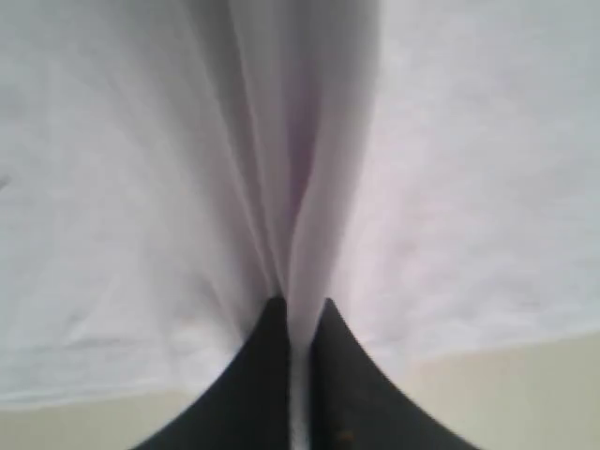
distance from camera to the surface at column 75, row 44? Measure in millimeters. 139 mm
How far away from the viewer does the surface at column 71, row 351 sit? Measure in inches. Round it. 7 in
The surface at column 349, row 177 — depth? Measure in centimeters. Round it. 16 cm
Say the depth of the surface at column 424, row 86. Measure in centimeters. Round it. 15 cm
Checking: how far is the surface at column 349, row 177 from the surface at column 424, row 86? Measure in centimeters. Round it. 4 cm
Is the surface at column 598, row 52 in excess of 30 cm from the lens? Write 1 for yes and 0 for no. 0
